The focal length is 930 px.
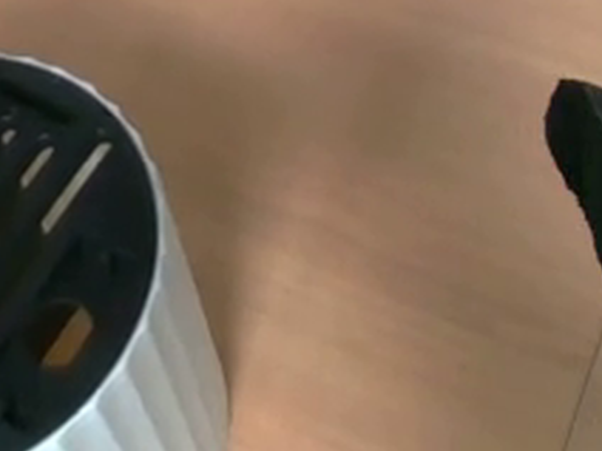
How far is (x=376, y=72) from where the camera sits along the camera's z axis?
1.876 ft

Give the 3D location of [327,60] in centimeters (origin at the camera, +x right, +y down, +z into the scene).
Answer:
(1.5, -10.2, 57.5)

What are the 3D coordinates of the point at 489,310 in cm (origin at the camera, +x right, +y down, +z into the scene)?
(9.2, 4.1, 50.1)

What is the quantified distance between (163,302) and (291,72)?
1.025 ft

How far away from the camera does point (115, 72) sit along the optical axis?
0.570 m

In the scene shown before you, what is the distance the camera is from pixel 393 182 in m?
0.535

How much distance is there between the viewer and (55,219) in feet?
0.941

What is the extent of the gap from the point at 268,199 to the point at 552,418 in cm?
17.8

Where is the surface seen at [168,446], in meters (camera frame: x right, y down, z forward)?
(-0.049, 0.079, 0.339)

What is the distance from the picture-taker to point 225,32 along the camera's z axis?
58.8 cm

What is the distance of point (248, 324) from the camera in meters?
0.491

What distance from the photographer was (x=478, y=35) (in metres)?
0.586

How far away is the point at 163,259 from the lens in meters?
0.282

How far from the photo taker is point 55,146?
30.0 centimetres

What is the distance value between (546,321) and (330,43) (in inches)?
8.15
